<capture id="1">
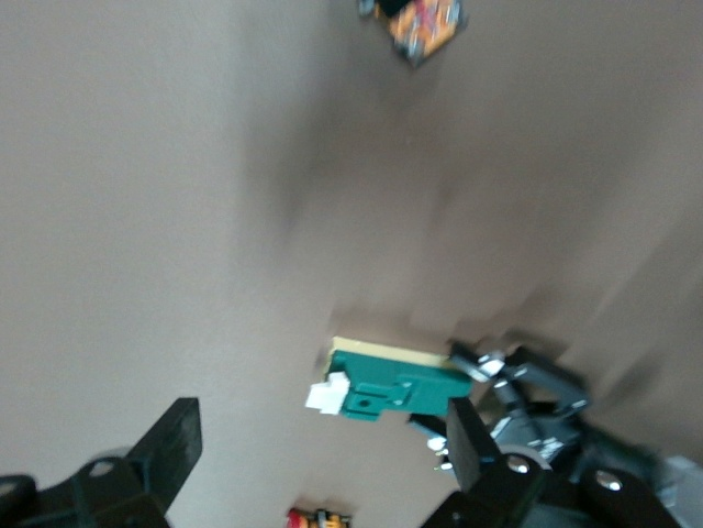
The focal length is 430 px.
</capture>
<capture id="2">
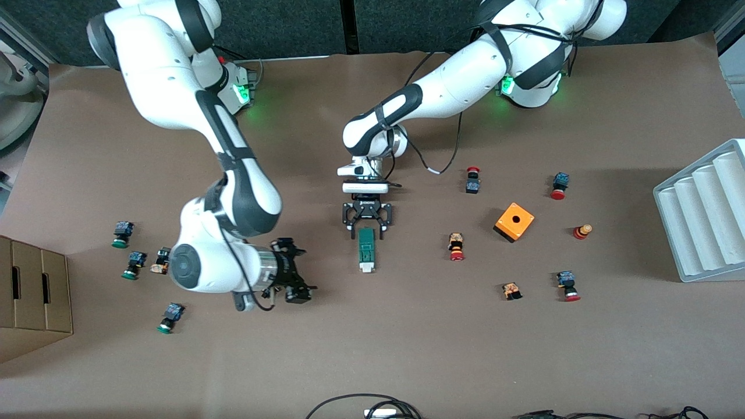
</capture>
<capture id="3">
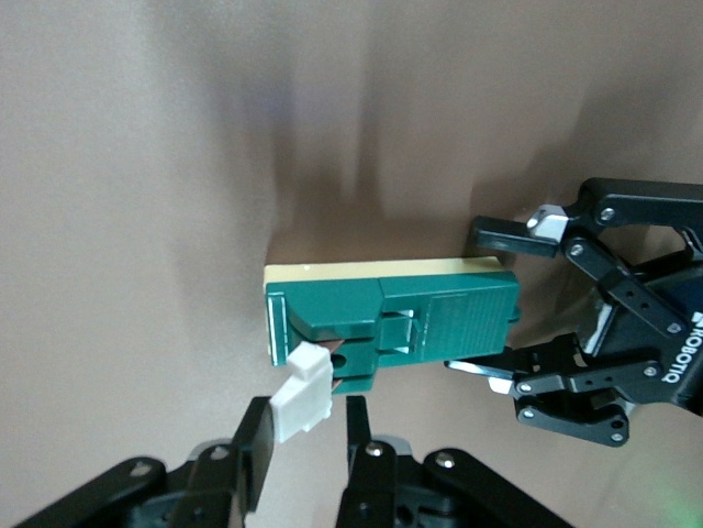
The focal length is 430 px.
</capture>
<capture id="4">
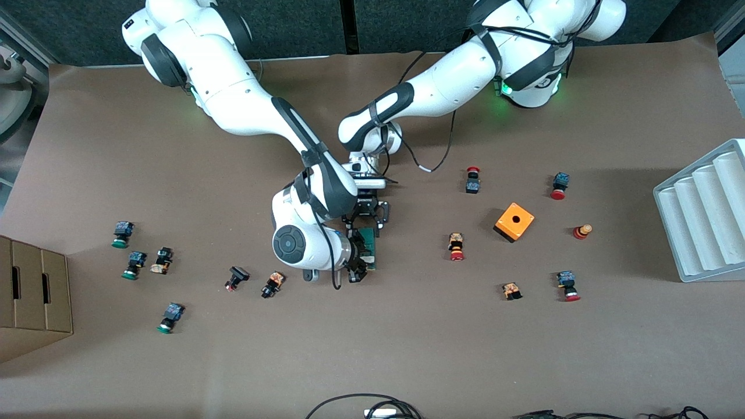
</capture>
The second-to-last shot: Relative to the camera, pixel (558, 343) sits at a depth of 23 cm.
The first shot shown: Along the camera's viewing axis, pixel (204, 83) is 24 cm out.
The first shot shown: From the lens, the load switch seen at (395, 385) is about 34 cm away.
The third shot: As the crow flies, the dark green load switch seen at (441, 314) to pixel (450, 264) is 3 cm.
